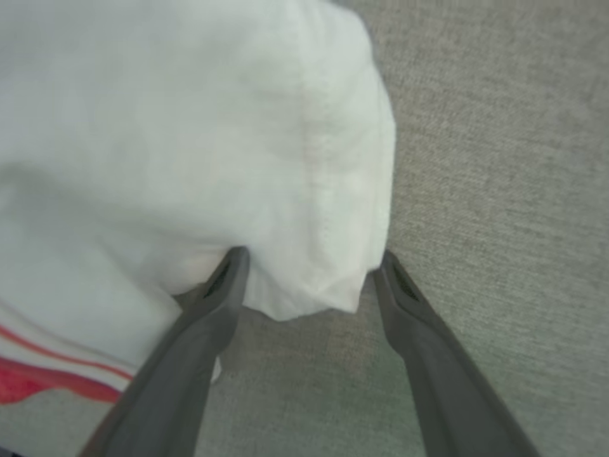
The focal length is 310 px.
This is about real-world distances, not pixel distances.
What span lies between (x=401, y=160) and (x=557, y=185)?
45 millimetres

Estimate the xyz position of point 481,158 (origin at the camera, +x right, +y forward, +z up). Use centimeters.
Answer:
(5.0, 8.7, 2.0)

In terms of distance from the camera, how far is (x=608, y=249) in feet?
0.291

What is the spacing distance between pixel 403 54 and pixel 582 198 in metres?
0.065

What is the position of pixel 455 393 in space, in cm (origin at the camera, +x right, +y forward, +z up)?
(3.0, 6.1, -3.3)

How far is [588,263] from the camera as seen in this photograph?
8.9 cm

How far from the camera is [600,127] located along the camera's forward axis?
8.5cm

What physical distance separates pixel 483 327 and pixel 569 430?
0.158 ft

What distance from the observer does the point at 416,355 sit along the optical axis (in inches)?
2.83

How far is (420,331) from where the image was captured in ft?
0.240

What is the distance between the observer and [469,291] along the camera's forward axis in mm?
93

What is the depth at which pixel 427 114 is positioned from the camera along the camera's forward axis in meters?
0.086

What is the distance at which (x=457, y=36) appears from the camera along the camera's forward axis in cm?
8.3

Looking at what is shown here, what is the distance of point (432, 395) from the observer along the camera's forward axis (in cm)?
6.4

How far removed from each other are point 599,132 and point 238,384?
13.3 centimetres

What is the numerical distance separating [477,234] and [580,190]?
0.031 m

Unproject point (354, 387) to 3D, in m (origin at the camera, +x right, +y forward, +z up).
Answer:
(0.016, 0.101, -0.052)
